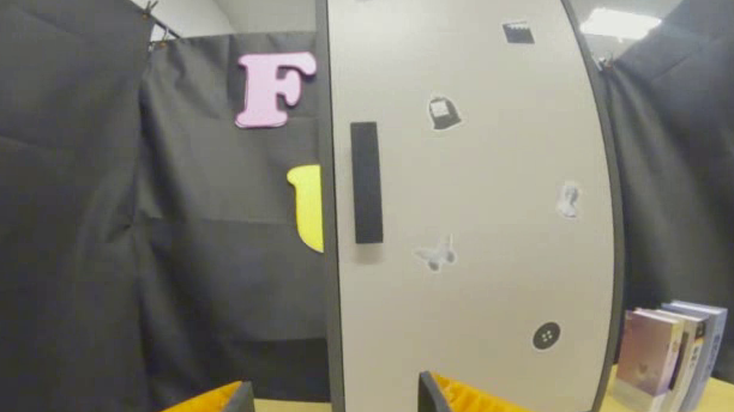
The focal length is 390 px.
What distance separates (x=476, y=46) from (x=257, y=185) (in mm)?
981

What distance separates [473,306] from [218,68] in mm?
1372

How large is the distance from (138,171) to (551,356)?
129.4cm

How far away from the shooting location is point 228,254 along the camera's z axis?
1175mm

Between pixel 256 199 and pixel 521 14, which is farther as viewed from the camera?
pixel 256 199

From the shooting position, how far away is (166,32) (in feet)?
4.53

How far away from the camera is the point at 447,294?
17.42 inches

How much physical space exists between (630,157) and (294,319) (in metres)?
1.28

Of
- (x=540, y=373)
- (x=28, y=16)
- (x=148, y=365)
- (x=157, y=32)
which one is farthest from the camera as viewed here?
(x=157, y=32)

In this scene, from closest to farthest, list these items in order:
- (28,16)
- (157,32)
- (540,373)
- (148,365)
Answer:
(540,373) < (28,16) < (148,365) < (157,32)

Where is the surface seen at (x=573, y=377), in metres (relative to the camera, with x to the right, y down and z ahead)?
(0.291, 0.271, 0.427)

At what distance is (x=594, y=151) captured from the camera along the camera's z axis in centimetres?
43.6

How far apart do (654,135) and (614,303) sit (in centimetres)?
101.3

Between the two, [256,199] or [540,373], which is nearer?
[540,373]

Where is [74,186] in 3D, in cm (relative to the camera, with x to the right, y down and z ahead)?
(-83.2, -5.1, 87.0)

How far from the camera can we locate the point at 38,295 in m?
0.69

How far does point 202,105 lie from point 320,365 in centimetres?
112.9

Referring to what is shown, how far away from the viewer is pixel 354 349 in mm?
448

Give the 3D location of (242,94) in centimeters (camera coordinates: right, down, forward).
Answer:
(-47.1, -48.8, 135.8)

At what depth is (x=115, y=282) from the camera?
1002 millimetres

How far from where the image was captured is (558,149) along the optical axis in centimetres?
44.7

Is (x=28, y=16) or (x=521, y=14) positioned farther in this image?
(x=28, y=16)

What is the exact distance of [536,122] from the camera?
452 mm
